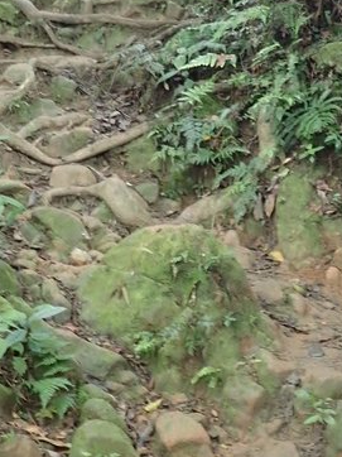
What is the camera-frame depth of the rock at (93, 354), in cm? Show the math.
Edge pixels: (53, 330), (125, 363)
Real span across the line of sight: about 40.7 cm
Span in pixels = sqrt((125 - 53)^2 + (363 - 330)^2) = 79 px
Focal length: about 800 px
Depth = focal length * real span / span in pixels = 800 * 40.7 / 79 = 412.2 cm
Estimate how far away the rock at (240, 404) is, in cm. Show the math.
Edge pixels: (254, 380), (224, 421)
Real span across the line of sight: about 26.6 cm
Span in pixels = sqrt((254 - 224)^2 + (421 - 380)^2) = 51 px
Depth = focal length * real span / span in pixels = 800 * 26.6 / 51 = 417.3 cm
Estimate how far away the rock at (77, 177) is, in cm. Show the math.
Edge pixels: (48, 180), (100, 177)
Real span across the line of sight: about 39.7 cm
Span in pixels = sqrt((100 - 48)^2 + (180 - 177)^2) = 52 px
Depth = focal length * real span / span in pixels = 800 * 39.7 / 52 = 610.8 cm
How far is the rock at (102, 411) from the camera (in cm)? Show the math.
Edge pixels: (79, 410), (124, 418)
Real span across the line of sight: about 21.6 cm
Span in pixels = sqrt((124 - 79)^2 + (418 - 410)^2) = 46 px
Depth = focal length * real span / span in pixels = 800 * 21.6 / 46 = 375.7 cm
